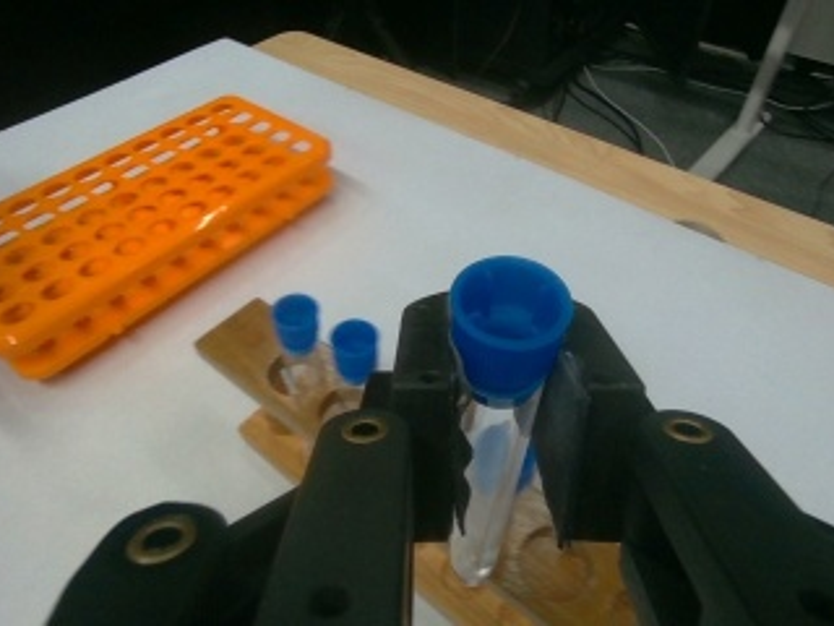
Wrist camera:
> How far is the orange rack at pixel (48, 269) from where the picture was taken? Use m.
Around 0.328 m.
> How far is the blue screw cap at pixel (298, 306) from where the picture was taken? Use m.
Around 0.197 m.
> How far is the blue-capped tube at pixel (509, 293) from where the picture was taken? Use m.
Around 0.084 m.
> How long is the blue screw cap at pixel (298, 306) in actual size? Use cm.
Estimated 2.0 cm.
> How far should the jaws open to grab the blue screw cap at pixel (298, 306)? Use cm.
1.4 cm
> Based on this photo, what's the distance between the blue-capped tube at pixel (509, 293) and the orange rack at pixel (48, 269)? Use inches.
Around 13.4 in.
